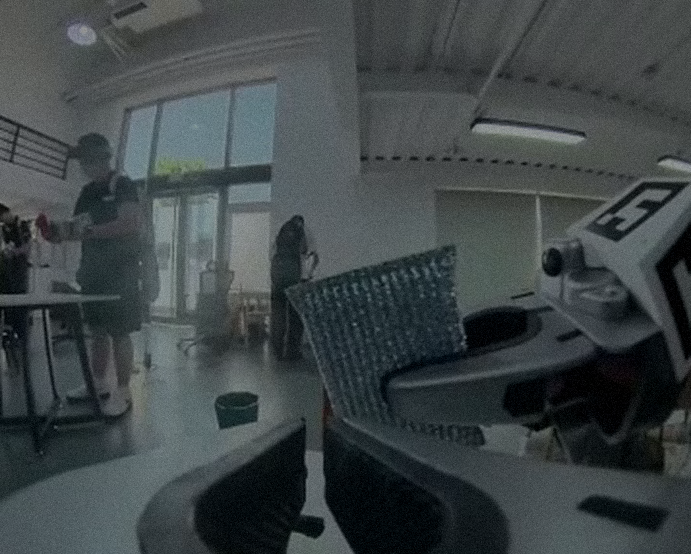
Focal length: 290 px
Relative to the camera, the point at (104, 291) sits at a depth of 1.4 m.
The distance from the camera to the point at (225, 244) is 4.0 m.
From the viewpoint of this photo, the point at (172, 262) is 4.1 m away.
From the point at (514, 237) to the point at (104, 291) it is 4.5 m.
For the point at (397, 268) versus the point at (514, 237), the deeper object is the point at (514, 237).
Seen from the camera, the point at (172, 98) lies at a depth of 4.0 m.
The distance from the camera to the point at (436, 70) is 2.1 m.
